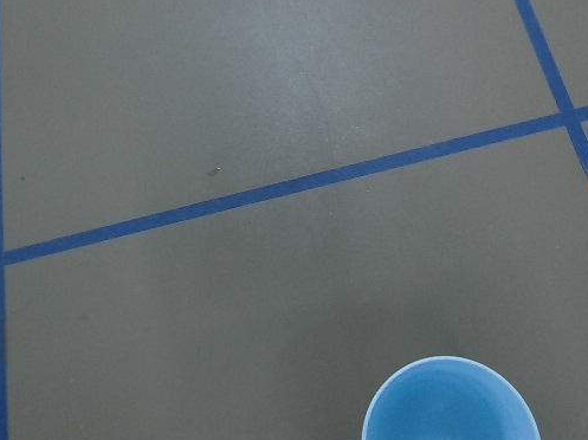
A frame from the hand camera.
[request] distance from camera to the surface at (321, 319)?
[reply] 34.4 cm.
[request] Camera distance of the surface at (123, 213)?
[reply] 38.2 cm.
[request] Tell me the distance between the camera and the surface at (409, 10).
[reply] 40.1 cm.
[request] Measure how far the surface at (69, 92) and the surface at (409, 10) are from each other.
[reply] 26.4 cm.
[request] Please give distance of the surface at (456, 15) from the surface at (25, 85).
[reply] 33.0 cm.
